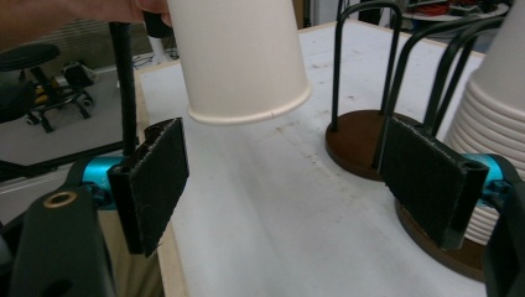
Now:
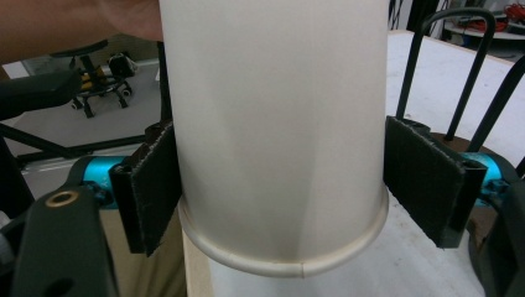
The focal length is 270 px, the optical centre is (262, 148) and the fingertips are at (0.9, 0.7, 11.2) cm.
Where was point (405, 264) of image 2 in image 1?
[345, 220]
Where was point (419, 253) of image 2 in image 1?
[356, 210]
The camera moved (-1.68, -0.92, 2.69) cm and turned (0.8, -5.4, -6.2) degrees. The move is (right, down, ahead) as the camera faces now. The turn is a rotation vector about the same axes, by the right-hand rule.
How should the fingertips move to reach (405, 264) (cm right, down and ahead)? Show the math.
Same point in image 1: (345, 220)
Lens distortion: small
Corrected for the turn = (345, 220) rotated by (-0.8, 5.4, 6.2) degrees = (365, 237)
Shift in x = 365 - 405 = -40 px
Pixels from centre = 365 - 262 = 103 px
Depth = (focal length · move right - pixels from centre · move ahead) / shift = (270 · (-1.68) - 103 · 2.69) / (-40) = (-453.6 - 277.07) / (-40) = -730.67 / (-40) = 18.3 cm
Right of the camera ≈ 9.8 cm
Down from the camera ≈ 8.0 cm
From the fingertips = (right, down, depth) - fingertips = (9.8, 8.0, 18.3) - (0.9, 0.7, 11.2) = (8.9, 7.3, 7.1) cm
Between the fingers? no
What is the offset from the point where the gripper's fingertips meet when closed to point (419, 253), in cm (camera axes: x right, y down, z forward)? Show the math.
Same point in image 1: (356, 210)
Lens distortion: small
Corrected for the turn = (356, 210) rotated by (-0.8, 5.4, 6.2) degrees = (378, 228)
Shift in x = 378 - 419 = -41 px
Pixels from centre = 378 - 262 = 116 px
Depth = (focal length · move right - pixels from centre · move ahead) / shift = (270 · (-1.68) - 116 · 2.69) / (-41) = (-453.6 - 312.04) / (-41) = -765.64 / (-41) = 18.7 cm
Right of the camera ≈ 11.0 cm
Down from the camera ≈ 7.4 cm
From the fingertips = (right, down, depth) - fingertips = (11.0, 7.4, 18.7) - (0.9, 0.7, 11.2) = (10.1, 6.7, 7.5) cm
Between the fingers? no
